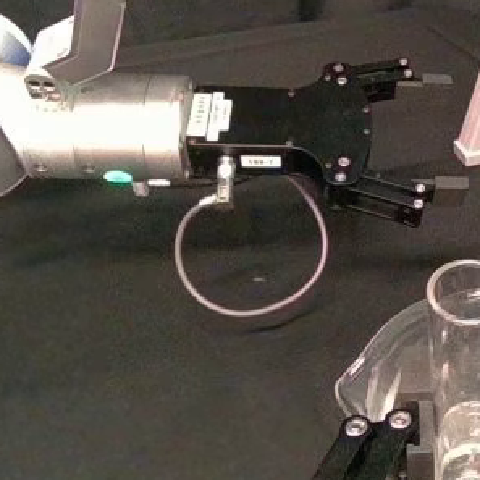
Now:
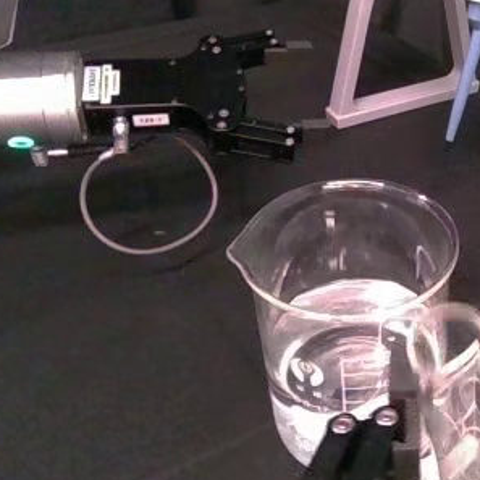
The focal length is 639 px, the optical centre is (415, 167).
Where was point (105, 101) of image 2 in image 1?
[212, 137]
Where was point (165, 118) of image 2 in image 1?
[277, 161]
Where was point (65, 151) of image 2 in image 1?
[167, 182]
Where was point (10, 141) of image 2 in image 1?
[106, 175]
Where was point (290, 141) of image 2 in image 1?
[418, 203]
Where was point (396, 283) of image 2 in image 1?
out of view
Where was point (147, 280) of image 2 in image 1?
[241, 340]
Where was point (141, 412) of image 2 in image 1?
out of view
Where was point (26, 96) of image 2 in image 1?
[126, 127]
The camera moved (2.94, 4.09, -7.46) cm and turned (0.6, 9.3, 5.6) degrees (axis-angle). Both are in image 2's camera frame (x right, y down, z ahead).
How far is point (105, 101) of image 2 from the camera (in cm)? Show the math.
Match in image 1: (212, 137)
Lens distortion: small
With the camera's turn undone = (212, 137) rotated by (-0.6, -9.3, -5.6) degrees = (89, 168)
Disparity in y = 168 - 101 = 67 px
Pixels from centre = 168 - 167 = 1 px
Depth = (focal length · move down - pixels from centre · move ahead) / disparity = (639 · 4.09 - 1 · (-7.46)) / 67 = (2613.51 - (-7.46)) / 67 = 2620.97 / 67 = 39.1 cm
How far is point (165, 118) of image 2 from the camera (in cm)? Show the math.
Match in image 1: (277, 161)
Lens distortion: small
With the camera's turn undone = (277, 161) rotated by (-0.6, -9.3, -5.6) degrees = (164, 187)
Disparity in y = 187 - 118 = 69 px
Pixels from centre = 187 - 167 = 20 px
Depth = (focal length · move down - pixels from centre · move ahead) / disparity = (639 · 4.09 - 20 · (-7.46)) / 69 = (2613.51 - (-149.2)) / 69 = 2762.71 / 69 = 40.0 cm
